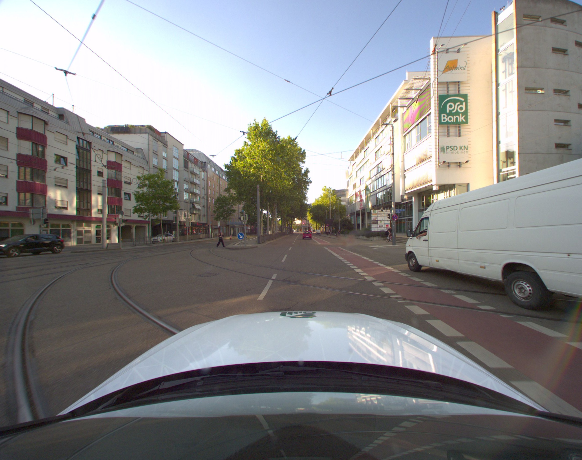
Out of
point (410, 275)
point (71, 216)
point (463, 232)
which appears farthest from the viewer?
point (71, 216)

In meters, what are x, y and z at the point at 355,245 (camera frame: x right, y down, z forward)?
(6.25, 1.71, 22.53)

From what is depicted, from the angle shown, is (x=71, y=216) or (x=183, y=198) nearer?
(x=71, y=216)

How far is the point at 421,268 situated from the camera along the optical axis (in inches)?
299

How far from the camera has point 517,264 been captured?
4.21m

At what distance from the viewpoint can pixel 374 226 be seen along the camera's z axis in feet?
98.8

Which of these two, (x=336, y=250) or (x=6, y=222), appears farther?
(x=6, y=222)

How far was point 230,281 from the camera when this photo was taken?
6.77m

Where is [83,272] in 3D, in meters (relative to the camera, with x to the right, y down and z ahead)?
(-8.61, 1.74, 8.87)

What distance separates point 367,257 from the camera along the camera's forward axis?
39.8 ft

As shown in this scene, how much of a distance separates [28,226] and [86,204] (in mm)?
7747

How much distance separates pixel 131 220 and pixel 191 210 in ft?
75.5

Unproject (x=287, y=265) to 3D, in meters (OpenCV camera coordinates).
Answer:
(-0.31, 1.61, 9.65)

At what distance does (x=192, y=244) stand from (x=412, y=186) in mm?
32869

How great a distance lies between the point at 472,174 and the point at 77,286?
36232mm

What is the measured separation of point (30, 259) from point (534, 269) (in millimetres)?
23584

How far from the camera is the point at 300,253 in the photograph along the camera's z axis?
576 inches

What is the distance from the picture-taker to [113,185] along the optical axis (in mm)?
34284

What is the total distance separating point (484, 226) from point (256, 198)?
24465 mm

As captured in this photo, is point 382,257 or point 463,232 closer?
point 463,232

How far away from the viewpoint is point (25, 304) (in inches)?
189

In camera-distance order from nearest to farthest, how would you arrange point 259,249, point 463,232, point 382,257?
point 463,232 → point 382,257 → point 259,249

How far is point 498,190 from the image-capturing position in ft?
15.6
